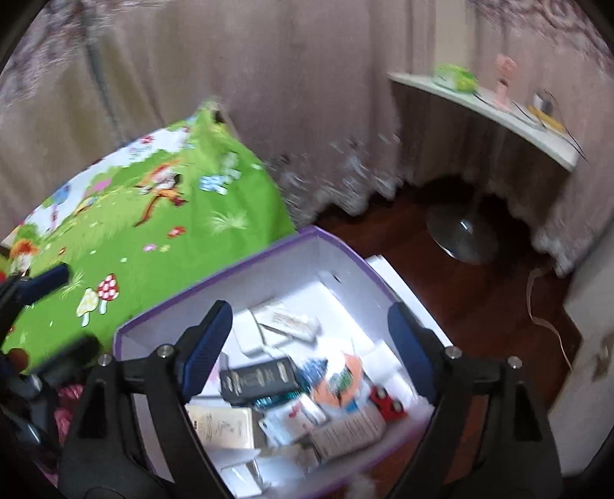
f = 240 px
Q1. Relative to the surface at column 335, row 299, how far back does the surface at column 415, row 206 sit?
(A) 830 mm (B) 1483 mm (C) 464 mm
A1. A

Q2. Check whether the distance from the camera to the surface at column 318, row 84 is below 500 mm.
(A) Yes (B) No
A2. B

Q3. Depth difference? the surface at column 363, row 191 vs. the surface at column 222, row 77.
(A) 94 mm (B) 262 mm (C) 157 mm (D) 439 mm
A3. D

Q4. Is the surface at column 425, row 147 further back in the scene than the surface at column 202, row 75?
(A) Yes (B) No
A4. A

